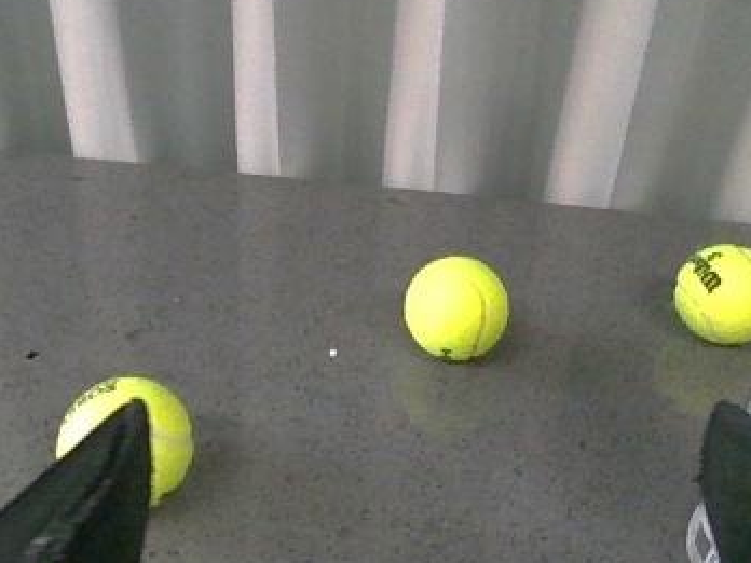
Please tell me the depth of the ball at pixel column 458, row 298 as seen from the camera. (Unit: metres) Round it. Somewhere near 0.53 m.
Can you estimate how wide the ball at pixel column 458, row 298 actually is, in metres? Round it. Approximately 0.06 m.
